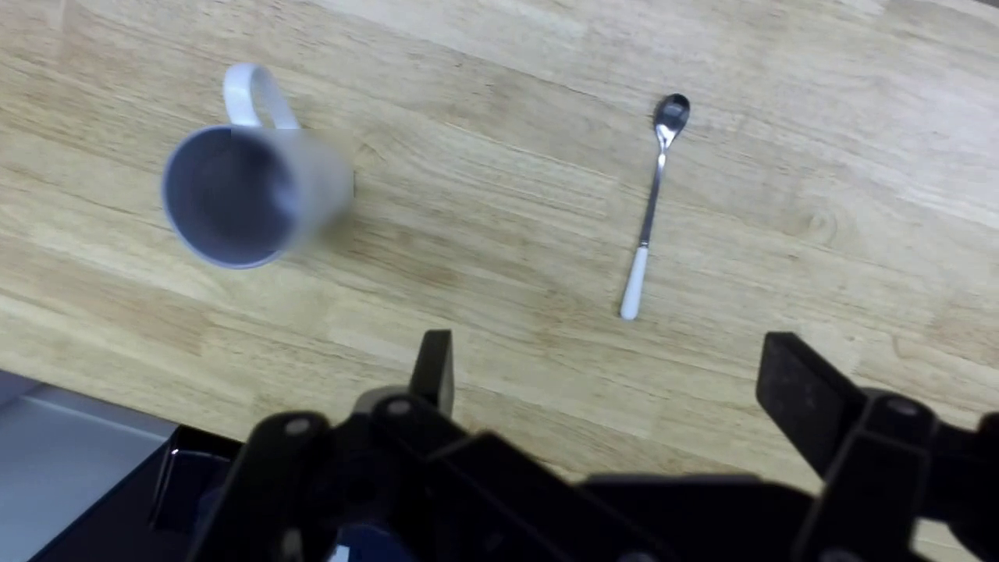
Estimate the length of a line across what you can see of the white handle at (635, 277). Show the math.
Physical span ≈ 6.0 cm
Edges: (627, 320), (641, 247)
Span in the image = √((641 − 627)² + (320 − 247)²) = 74 px
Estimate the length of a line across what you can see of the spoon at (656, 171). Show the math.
Physical span ≈ 17.2 cm
Edges: (619, 313), (677, 94)
Span in the image = √((677 − 619)² + (313 − 94)²) = 227 px
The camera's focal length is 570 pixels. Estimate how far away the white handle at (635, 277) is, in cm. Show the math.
Distance from the camera = focal length × physical span / span in the image = 570 × 6.0 / 74 = 46.2 cm
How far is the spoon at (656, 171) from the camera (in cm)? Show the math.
Distance from the camera = focal length × physical span / span in the image = 570 × 17.2 / 227 = 43.2 cm
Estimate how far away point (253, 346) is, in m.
0.495
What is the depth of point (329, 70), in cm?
43.4
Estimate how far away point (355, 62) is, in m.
0.431
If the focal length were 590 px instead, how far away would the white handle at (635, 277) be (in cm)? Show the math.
Distance from the camera = focal length × physical span / span in the image = 590 × 6.0 / 74 = 47.8 cm
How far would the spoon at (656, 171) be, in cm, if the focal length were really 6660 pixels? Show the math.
Distance from the camera = focal length × physical span / span in the image = 6660 × 17.2 / 227 = 504.6 cm
